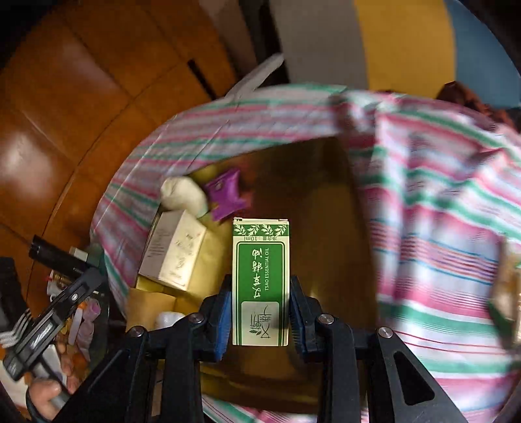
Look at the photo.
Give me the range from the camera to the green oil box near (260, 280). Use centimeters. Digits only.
10.1

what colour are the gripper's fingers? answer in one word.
black

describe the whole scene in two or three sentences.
a black gripper holds a tall green and white box above a brown open container with a white box, a purple object and some other small things along its left side. the container sits on a striped cloth in pink, green, white and blue. there's a brown wooden-looking surface at the upper left and part of some black equipment at the lower left.

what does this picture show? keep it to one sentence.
a gripper is holding a small green and white box upright over an open brown bin that has a few other items in it.

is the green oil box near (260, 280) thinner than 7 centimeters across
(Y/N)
Y

